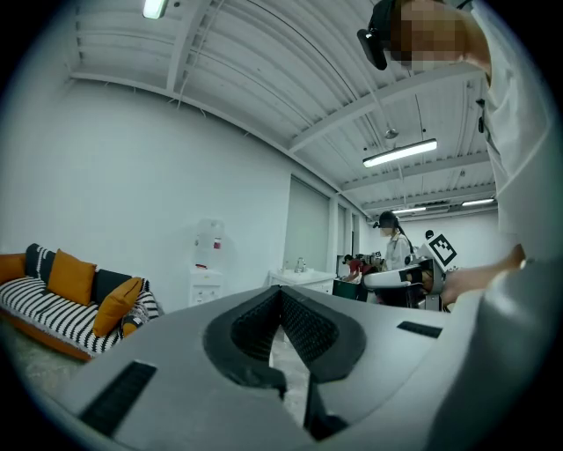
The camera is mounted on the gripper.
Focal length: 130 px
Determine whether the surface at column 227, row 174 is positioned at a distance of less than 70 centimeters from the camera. No
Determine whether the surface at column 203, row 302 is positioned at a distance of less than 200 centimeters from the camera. Yes
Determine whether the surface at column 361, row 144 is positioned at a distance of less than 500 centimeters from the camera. Yes
